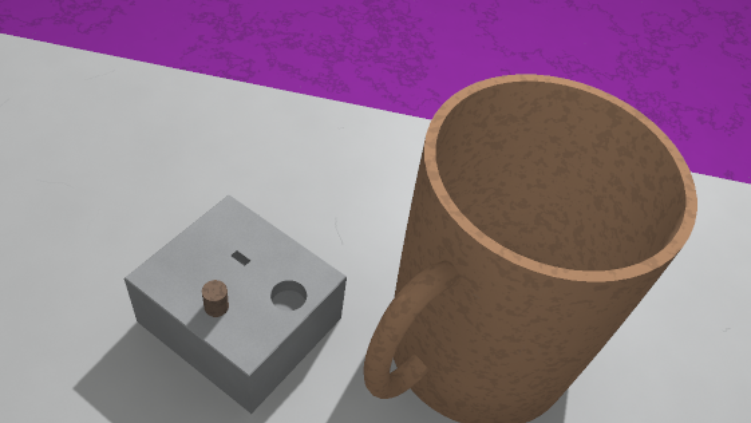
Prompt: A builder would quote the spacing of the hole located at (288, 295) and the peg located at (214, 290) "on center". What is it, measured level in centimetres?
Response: 3.1cm.

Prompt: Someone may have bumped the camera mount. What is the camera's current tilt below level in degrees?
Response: 51°.

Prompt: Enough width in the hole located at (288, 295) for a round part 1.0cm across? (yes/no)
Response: Yes.

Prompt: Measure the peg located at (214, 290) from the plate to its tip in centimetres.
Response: 1.3cm.

